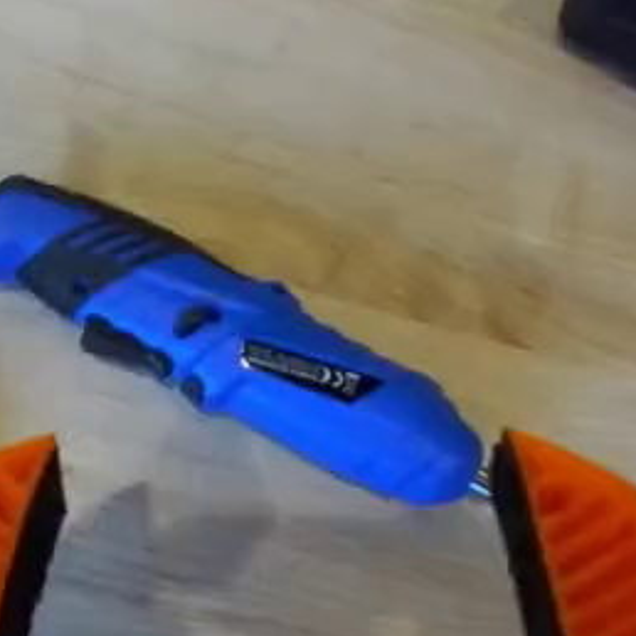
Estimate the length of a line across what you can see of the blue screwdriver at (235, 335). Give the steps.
True size ≈ 5.2 cm
Endpoints: (199, 409), (263, 282)
Size in the image = √((263 − 199)² + (409 − 282)²) = 142 px
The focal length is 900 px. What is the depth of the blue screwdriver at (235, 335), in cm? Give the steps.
Depth = focal length × true size / size in the image = 900 × 5.2 / 142 = 33.0 cm
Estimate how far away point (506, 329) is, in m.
0.375
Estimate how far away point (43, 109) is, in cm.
36.7
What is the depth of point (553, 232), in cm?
38.6
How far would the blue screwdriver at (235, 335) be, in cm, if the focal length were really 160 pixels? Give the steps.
Depth = focal length × true size / size in the image = 160 × 5.2 / 142 = 5.9 cm
